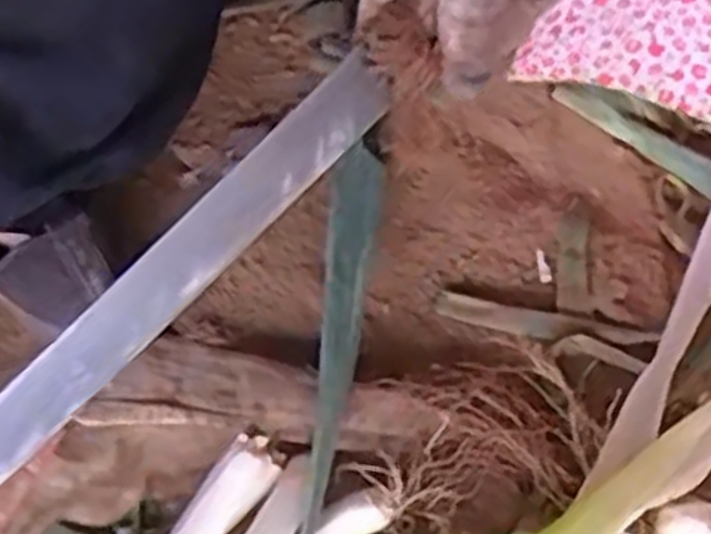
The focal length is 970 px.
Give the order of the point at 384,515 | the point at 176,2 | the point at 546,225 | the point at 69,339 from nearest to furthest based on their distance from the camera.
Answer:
1. the point at 69,339
2. the point at 176,2
3. the point at 384,515
4. the point at 546,225

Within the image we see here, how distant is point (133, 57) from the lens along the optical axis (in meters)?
0.50

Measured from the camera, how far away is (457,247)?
62.7 centimetres

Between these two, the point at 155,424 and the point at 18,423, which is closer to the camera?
the point at 18,423

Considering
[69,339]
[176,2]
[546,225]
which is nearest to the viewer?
[69,339]

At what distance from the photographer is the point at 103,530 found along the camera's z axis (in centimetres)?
56.7

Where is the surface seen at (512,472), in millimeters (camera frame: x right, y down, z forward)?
(91, 119, 552)

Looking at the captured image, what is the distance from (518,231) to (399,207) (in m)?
0.08

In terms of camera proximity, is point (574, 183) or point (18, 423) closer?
point (18, 423)

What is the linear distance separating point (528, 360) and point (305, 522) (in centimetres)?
16.5

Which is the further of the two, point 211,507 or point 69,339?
point 211,507

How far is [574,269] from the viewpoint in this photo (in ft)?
2.01

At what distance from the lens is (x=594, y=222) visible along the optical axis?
2.077 ft

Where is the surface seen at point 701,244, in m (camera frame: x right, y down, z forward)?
(0.214, -0.014, 0.589)

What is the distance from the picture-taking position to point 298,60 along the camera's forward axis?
70.1cm

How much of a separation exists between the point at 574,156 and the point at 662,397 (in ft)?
0.60

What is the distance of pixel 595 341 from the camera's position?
23.00 inches

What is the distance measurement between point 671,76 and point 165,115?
1.050 ft

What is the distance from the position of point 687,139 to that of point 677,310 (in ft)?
0.43

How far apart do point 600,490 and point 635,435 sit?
0.04 meters

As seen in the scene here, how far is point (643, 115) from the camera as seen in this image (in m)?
0.65

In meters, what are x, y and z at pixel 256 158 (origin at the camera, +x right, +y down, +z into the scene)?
(-0.035, -0.039, 0.357)

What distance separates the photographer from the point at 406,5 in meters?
0.36
